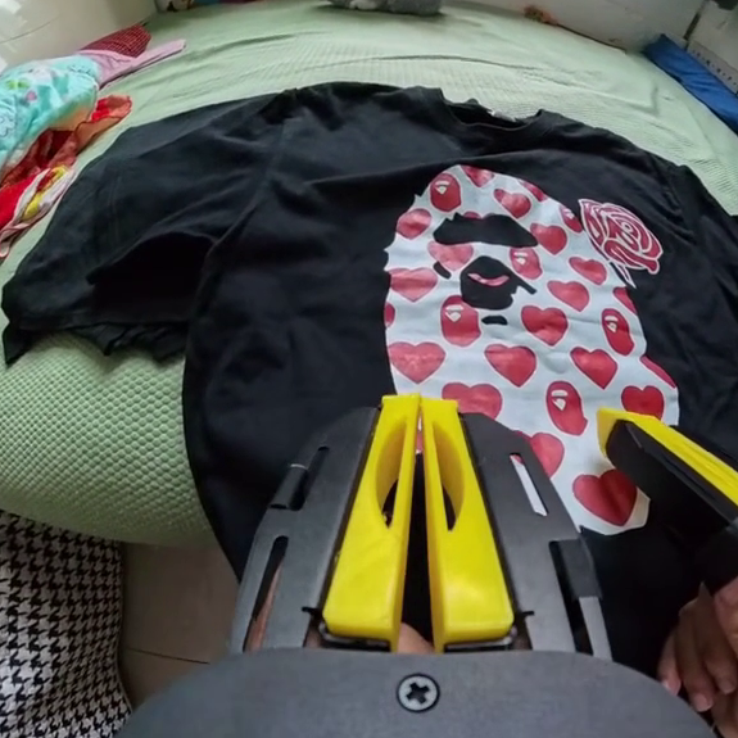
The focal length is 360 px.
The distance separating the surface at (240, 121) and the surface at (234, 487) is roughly 44.9 cm.
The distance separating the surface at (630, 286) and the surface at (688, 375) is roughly 11.9 cm.
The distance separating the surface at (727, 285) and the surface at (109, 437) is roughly 72.3 cm.
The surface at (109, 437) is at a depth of 28.8 cm.
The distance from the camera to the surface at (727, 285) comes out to 31.5 cm.
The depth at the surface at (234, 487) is 26.5 cm.
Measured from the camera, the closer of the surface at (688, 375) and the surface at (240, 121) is the surface at (688, 375).
